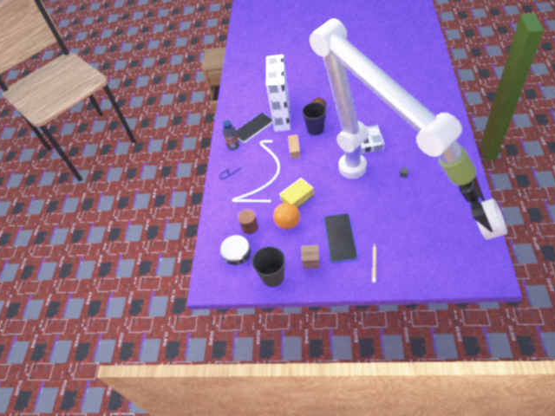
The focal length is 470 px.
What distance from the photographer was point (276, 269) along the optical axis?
1319mm

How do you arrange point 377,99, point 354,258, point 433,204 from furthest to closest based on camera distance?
point 377,99, point 433,204, point 354,258

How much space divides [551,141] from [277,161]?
1.67 m

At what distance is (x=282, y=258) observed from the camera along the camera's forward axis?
1.26m

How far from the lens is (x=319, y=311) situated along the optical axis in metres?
2.04

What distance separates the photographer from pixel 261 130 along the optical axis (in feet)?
5.42

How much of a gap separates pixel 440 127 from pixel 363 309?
3.955 feet

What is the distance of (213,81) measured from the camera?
2418mm

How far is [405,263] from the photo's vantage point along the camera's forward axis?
1.29 meters

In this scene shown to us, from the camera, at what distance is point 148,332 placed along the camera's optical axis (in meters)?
2.08

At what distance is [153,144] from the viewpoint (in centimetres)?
279.1

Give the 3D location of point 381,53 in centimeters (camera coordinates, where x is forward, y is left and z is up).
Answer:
(182.9, -40.4, 59.8)

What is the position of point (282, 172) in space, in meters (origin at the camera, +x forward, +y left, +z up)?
(1.533, -0.016, 0.117)

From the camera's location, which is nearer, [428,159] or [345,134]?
[345,134]

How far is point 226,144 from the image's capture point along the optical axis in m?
1.60

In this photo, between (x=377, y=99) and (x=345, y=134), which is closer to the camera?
(x=345, y=134)

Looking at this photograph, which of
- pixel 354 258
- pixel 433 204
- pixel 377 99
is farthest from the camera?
pixel 377 99

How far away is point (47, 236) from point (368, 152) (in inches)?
71.03

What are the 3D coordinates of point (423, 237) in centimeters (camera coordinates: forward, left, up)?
(132.6, -40.9, -8.1)

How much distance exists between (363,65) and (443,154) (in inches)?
10.96

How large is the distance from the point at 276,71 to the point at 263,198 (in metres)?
0.41

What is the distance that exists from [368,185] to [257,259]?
438 millimetres
